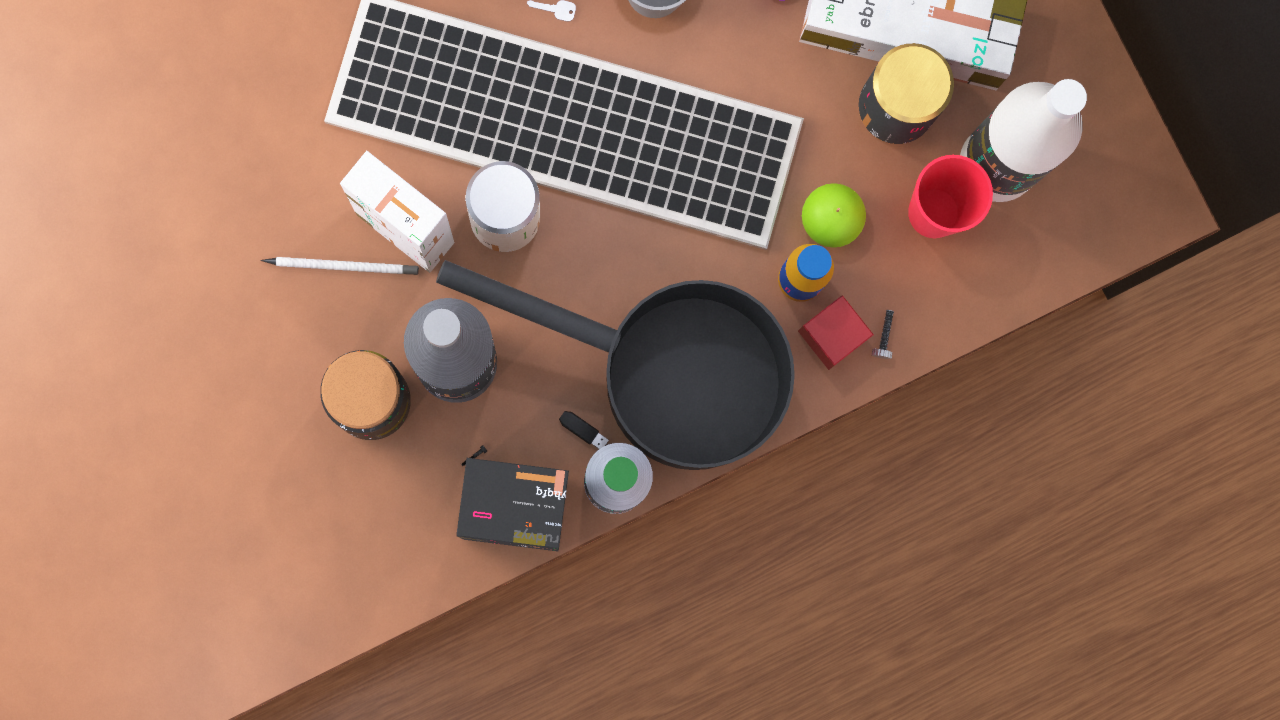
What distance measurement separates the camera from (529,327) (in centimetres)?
218.8

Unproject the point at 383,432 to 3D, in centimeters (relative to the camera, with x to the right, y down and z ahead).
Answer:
(-23.3, 6.6, 211.2)

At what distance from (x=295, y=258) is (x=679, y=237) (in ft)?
1.187

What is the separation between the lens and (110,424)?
2.165 meters

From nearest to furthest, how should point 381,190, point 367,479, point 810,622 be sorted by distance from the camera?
point 381,190 < point 367,479 < point 810,622

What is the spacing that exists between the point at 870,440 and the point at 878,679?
288 millimetres

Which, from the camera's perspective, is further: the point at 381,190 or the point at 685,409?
the point at 685,409

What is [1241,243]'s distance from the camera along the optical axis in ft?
9.383

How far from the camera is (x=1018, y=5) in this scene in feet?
7.097

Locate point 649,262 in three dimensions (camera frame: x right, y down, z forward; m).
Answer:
(0.009, -0.092, 2.199)

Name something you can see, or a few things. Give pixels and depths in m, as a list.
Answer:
- pen (343,265): 2.179 m
- bottle (451,349): 1.925 m

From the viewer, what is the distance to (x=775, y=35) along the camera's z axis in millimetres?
2224

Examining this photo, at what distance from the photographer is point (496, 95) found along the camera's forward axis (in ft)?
7.189

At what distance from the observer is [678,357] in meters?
2.187

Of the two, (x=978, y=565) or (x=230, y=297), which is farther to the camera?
(x=978, y=565)

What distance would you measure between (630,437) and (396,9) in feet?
1.534

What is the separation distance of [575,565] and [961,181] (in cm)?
84.1

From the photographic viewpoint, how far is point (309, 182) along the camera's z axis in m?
2.194
